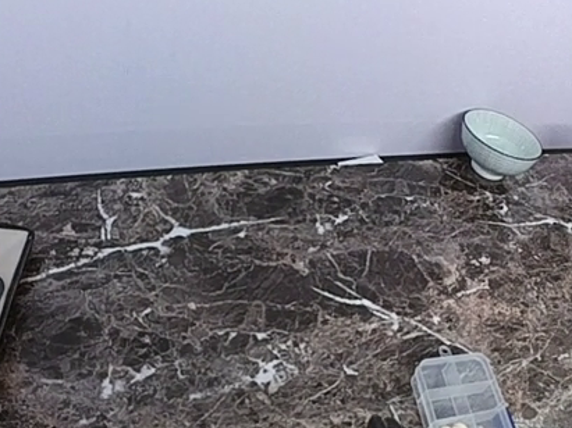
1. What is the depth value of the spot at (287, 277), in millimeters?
415mm
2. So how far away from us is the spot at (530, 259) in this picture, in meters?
0.482m
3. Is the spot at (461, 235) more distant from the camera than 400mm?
yes
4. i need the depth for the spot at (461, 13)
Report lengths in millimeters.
503mm
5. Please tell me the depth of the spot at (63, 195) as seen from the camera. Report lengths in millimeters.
444mm
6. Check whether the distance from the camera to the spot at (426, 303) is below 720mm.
yes
